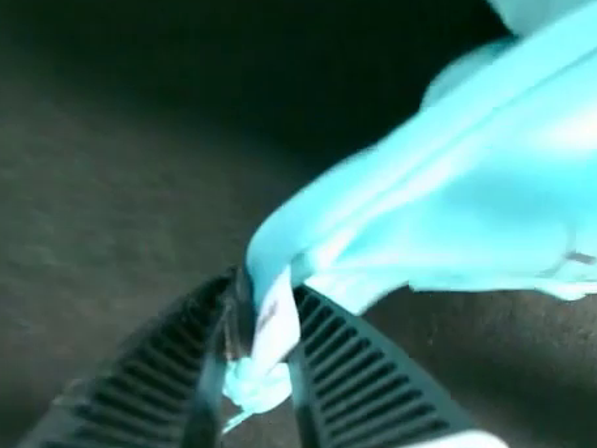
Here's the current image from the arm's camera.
What's the z-distance of the surface at (82, 12) from the camera? -> About 24.1 cm
please estimate depth for the surface at (149, 50) -> About 24.1 cm
Estimate how far from the lens the surface at (431, 331) is. -> About 25.2 cm
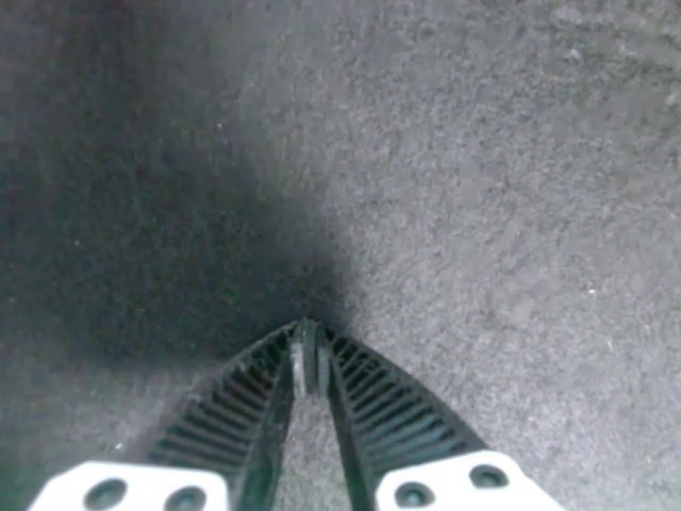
What's the z-distance of the bare black table near (479, 160) from the camera? -> About 12.3 cm
please estimate depth for the surface at (226, 167) -> About 12.0 cm
Estimate how far from the lens the surface at (380, 320) is. -> About 12.6 cm
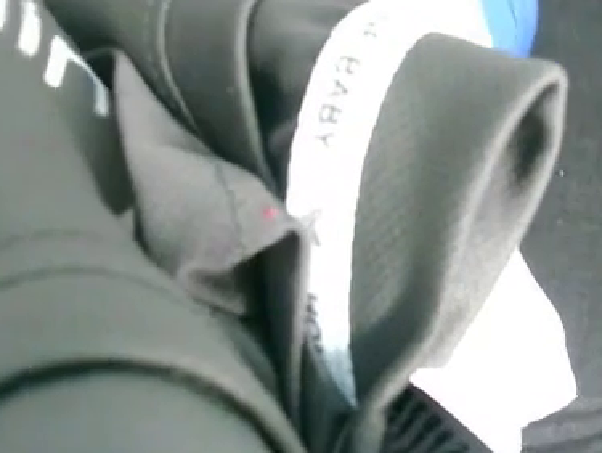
What's the z-distance of the surface at (575, 166) from the camera? -> About 24.3 cm
please estimate depth for the surface at (575, 126) -> About 24.5 cm
Estimate how far from the lens the surface at (588, 244) is. -> About 24.2 cm
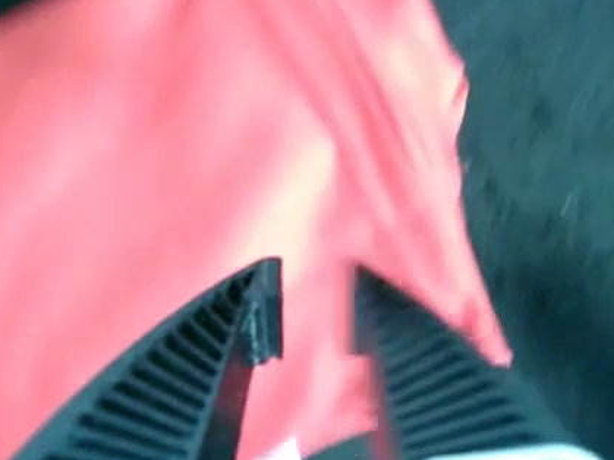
What's the z-distance of the surface at (205, 25) from the camera? -> About 19.2 cm
please estimate depth for the surface at (466, 378) -> About 9.3 cm
Estimate how far from the lens the surface at (150, 148) is. -> About 20.1 cm
